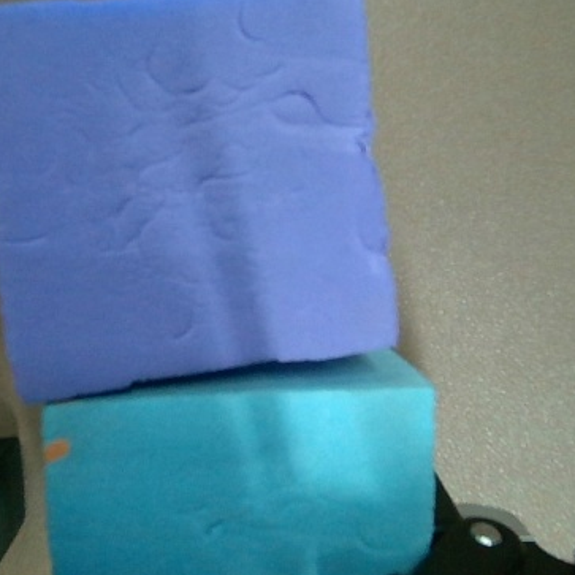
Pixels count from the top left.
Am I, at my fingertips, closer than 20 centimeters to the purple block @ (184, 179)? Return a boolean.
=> True
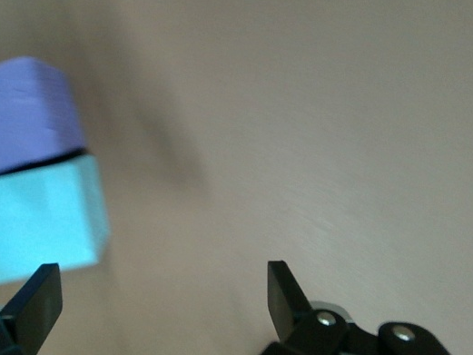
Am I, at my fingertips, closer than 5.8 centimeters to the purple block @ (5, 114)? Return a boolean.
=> False
